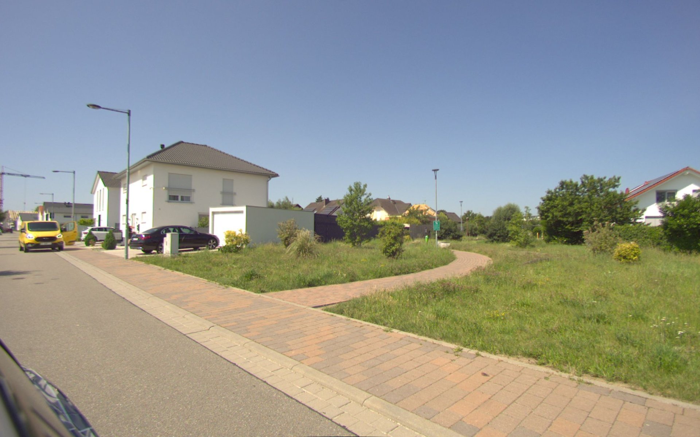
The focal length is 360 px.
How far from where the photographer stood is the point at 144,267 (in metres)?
12.6

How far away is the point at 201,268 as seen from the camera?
1143 centimetres

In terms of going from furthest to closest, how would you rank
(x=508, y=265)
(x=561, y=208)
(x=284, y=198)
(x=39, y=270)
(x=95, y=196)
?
(x=284, y=198) → (x=95, y=196) → (x=561, y=208) → (x=39, y=270) → (x=508, y=265)

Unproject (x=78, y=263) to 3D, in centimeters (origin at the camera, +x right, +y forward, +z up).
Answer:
(-1105, 1511, -188)

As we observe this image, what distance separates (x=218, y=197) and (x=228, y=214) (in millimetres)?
5941

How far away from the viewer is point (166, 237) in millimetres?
15502

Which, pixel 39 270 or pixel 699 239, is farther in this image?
pixel 699 239

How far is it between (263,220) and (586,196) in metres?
28.3

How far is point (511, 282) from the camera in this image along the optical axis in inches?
326

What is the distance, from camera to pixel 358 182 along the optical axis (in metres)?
23.6

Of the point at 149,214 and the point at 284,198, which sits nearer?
the point at 149,214

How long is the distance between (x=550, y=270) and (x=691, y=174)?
1659 inches

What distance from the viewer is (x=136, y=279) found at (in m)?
9.80

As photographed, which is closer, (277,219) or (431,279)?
(431,279)

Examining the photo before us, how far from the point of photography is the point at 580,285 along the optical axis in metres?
8.09

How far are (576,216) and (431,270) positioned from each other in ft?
86.6

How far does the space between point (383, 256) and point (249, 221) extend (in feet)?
30.0

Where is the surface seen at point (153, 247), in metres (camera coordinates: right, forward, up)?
(-9.69, 18.46, -1.47)

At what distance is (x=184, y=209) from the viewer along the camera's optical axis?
26234mm

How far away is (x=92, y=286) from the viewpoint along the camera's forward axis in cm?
887

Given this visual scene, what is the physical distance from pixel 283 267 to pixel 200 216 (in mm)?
20551

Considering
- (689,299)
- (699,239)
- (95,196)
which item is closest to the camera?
(689,299)

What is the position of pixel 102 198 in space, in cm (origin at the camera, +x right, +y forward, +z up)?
(-2593, 3906, 194)
